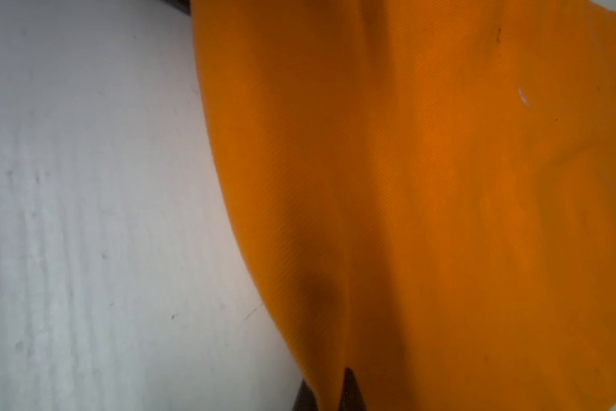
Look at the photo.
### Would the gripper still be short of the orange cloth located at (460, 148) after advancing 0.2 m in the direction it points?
No.

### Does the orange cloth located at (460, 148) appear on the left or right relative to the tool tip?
Right.

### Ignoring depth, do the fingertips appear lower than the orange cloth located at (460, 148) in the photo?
Yes.

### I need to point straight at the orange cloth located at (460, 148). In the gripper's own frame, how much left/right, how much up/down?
0.067 m right; 0.062 m up.

